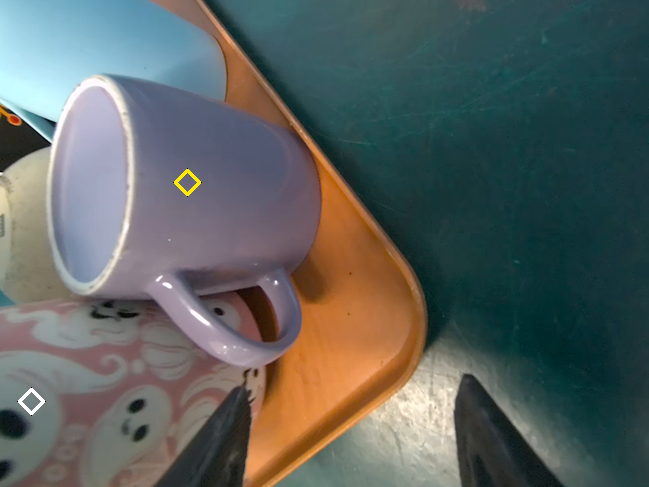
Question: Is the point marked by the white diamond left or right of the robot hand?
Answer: left

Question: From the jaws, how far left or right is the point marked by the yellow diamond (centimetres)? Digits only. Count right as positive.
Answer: -4.9

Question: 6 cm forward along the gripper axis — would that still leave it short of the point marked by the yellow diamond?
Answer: no

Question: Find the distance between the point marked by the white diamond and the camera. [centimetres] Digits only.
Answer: 8.8

